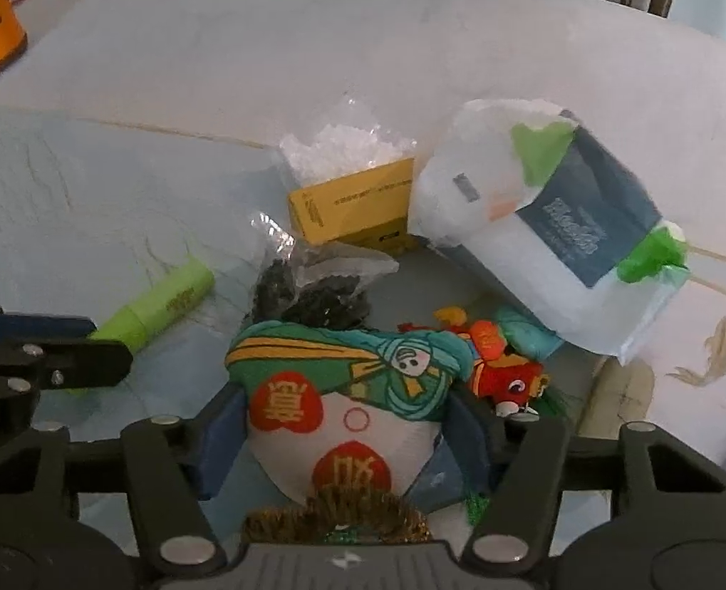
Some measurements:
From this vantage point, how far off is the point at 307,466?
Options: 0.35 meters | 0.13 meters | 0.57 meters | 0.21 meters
0.13 meters

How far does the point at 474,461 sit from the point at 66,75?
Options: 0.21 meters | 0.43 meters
0.43 meters

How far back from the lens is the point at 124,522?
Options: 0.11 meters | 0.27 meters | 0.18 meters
0.18 meters

